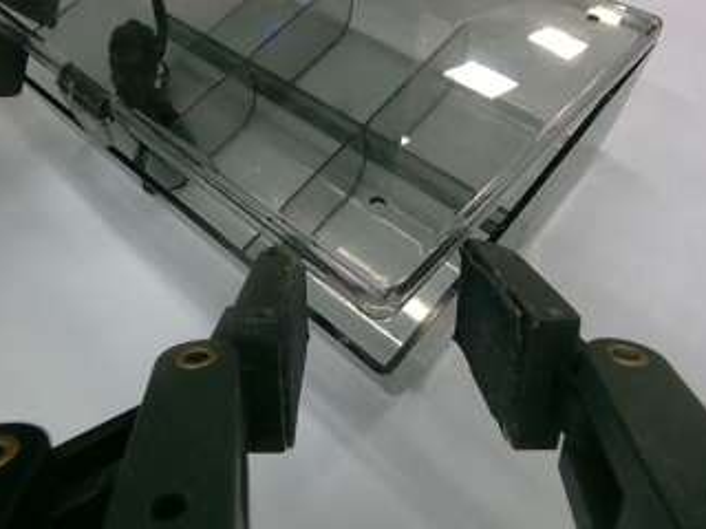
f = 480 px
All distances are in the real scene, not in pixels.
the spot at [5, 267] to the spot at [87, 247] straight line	3.4 cm
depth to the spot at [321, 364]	15.3 cm
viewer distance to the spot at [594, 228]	16.0 cm
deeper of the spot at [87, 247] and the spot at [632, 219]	The spot at [87, 247]
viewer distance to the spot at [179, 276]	17.6 cm
